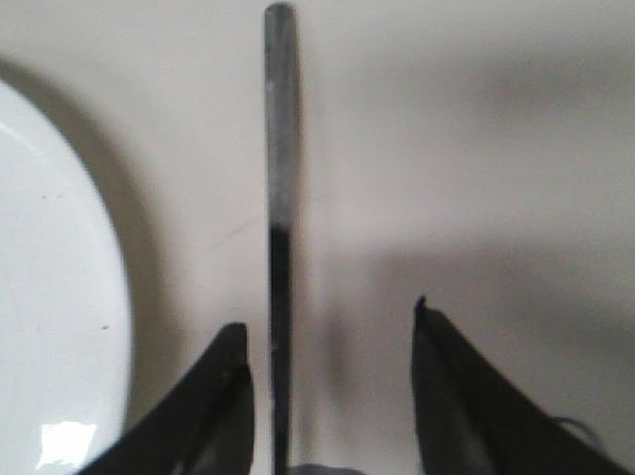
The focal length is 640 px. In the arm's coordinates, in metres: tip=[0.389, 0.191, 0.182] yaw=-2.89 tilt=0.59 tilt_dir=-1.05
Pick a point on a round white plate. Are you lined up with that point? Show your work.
Round white plate: at (20, 351)
Spot straight below the gripper: (375, 351)
Error right in the image ≈ -0.103 m
Error up in the image ≈ 0.002 m
Image right, in the arm's axes = (cos(yaw), sin(yaw)) = (cos(-2.89), sin(-2.89)) = (-0.969, -0.249)
Image up, in the arm's axes = (-sin(yaw), cos(yaw)) = (0.249, -0.969)
Move = error right · image right + error up · image up = -0.103 · (-0.969, -0.249) + 0.002 · (0.249, -0.969) = (0.100, 0.024) m
Target = tip + move = (0.389, 0.191) + (0.100, 0.024) = (0.489, 0.215) m
Distance to move = √(0.100² + 0.024²) = 0.103 m
Lined up (within 0.02 m)? 0.103 ≥ 0.02, so no
